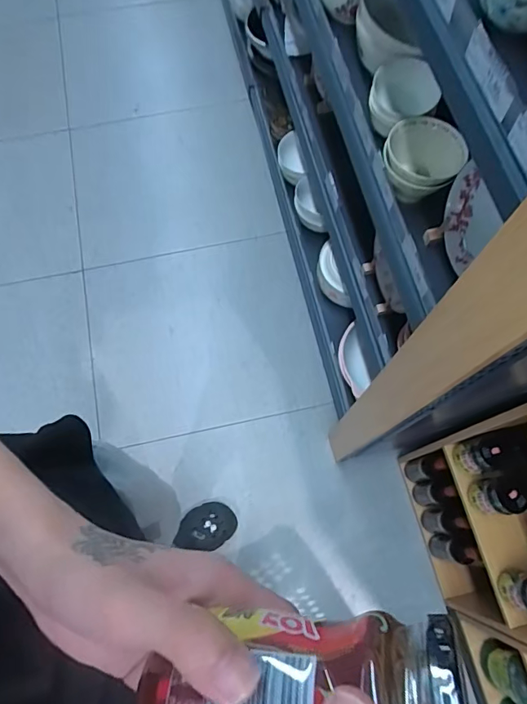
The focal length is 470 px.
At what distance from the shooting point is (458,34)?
540 millimetres

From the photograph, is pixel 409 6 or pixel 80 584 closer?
pixel 80 584

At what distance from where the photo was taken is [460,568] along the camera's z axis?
4.236 ft

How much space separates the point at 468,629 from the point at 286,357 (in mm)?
869

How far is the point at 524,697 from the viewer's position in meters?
0.97

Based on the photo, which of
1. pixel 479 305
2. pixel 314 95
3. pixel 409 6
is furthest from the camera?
pixel 314 95

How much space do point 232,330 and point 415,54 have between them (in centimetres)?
94.6

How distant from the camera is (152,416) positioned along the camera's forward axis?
141.8 cm

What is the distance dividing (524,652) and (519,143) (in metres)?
0.91

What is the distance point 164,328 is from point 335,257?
2.008 ft

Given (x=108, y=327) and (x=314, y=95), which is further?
(x=108, y=327)

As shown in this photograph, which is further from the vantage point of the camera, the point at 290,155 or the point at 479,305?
the point at 290,155

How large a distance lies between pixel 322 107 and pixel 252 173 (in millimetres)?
476

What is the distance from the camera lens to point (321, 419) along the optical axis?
1411 millimetres

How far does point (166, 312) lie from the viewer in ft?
5.16

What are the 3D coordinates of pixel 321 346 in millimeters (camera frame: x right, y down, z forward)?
(167, -15, 1348)

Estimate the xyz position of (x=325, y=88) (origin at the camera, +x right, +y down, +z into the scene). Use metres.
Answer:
(0.174, -0.743, 1.328)

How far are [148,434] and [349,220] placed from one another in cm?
82.1

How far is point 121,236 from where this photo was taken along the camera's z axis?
5.376 ft

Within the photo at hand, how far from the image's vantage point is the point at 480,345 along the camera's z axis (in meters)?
0.43

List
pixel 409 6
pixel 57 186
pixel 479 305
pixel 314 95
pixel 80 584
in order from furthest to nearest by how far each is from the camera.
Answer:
pixel 57 186 → pixel 314 95 → pixel 409 6 → pixel 479 305 → pixel 80 584

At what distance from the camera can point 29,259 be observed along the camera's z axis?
1612 mm

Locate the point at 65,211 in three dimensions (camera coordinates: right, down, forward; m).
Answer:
(-0.704, -0.501, 1.673)
